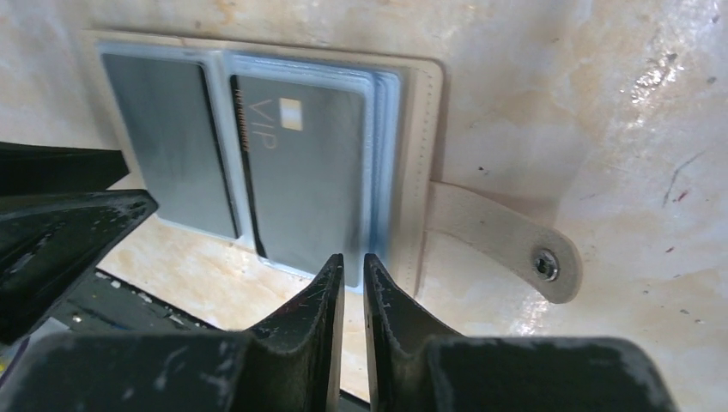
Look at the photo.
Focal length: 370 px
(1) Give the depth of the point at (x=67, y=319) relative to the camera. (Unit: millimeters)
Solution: 363 mm
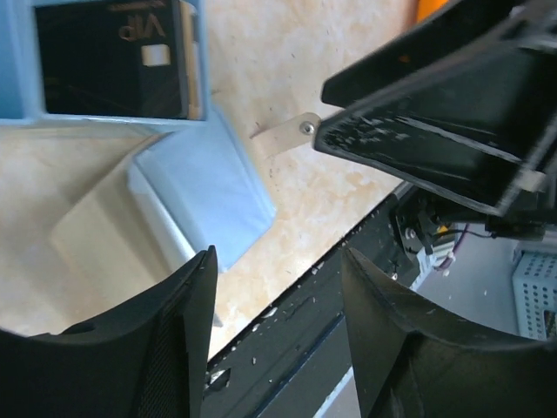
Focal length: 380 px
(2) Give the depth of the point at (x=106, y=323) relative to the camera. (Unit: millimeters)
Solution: 77 mm
